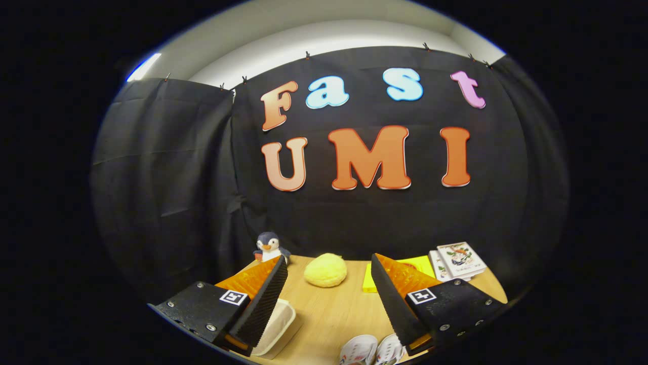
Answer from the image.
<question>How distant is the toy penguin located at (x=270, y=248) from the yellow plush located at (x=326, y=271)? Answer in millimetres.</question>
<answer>280 millimetres</answer>
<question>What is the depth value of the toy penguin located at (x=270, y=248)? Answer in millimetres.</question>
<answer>649 millimetres</answer>
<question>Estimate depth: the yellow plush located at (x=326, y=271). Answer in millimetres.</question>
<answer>523 millimetres</answer>
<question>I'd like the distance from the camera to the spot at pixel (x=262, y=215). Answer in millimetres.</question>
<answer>1050 millimetres</answer>
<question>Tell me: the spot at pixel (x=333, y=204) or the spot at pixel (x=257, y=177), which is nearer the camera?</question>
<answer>the spot at pixel (x=333, y=204)</answer>
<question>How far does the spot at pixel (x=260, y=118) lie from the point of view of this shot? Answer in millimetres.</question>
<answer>909 millimetres</answer>
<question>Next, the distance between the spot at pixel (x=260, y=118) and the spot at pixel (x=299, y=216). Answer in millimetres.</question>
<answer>738 millimetres</answer>
